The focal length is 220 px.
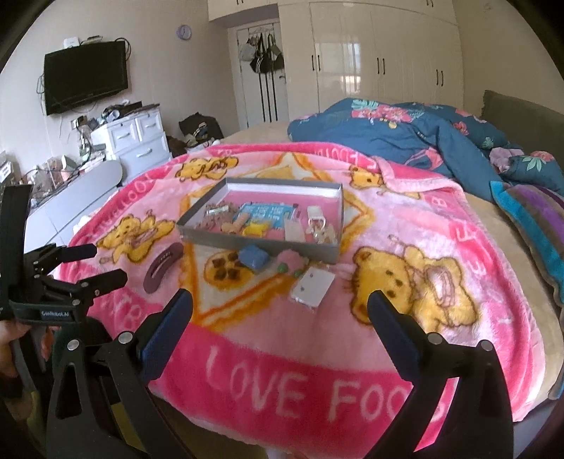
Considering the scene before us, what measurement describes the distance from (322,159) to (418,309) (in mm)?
532

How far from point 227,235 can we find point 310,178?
0.33 m

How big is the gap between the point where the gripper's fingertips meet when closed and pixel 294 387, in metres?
0.14

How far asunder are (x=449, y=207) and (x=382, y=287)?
14.36 inches

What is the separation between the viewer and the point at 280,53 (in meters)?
2.43

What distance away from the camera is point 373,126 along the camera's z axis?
59.4cm

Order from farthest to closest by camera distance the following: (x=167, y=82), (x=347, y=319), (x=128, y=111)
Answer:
(x=167, y=82) > (x=128, y=111) > (x=347, y=319)

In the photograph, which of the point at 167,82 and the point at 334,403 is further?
the point at 167,82

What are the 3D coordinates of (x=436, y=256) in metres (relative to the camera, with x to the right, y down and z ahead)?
(0.282, 0.043, 0.315)

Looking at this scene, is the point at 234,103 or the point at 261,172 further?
the point at 234,103

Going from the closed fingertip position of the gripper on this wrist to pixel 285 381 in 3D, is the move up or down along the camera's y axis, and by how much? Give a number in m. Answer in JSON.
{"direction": "down", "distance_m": 0.121}

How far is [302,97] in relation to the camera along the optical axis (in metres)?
2.36

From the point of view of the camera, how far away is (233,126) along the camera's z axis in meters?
3.19

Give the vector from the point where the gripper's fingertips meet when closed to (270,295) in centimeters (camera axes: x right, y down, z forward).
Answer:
(-1.5, 5.0, 15.8)

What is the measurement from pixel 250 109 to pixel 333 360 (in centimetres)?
371.5

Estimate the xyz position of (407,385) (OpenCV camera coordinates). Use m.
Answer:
(0.138, 0.166, 0.160)

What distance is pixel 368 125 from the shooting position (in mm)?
603

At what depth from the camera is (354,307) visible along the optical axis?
0.847 ft

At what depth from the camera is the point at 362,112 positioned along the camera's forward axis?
0.64 metres

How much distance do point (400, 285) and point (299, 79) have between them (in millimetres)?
2785

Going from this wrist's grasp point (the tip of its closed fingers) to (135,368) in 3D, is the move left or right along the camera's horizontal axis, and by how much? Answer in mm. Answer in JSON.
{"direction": "left", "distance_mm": 52}

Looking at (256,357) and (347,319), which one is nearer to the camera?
(256,357)

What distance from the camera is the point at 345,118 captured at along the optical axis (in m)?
0.67

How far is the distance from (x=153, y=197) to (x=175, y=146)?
130.0 centimetres

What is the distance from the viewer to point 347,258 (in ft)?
1.12

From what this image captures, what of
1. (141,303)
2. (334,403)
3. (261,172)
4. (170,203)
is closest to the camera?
(334,403)

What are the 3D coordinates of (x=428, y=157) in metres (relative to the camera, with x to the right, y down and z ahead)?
(0.502, -0.252, 0.573)
